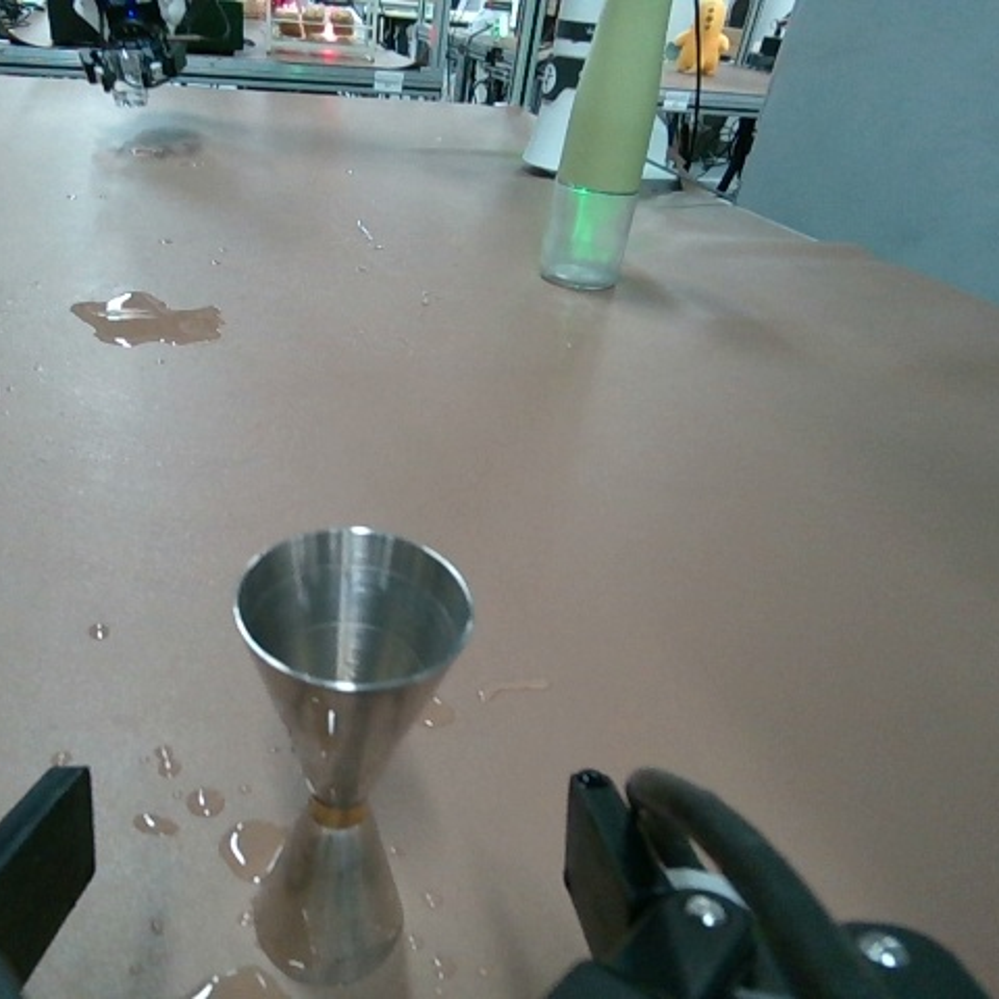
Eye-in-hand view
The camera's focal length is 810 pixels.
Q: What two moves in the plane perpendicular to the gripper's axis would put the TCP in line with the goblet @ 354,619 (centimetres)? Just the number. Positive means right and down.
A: [0.4, -3.6]
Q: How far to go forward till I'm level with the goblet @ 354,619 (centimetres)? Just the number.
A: 2.1
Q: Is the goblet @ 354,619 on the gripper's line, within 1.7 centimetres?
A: no
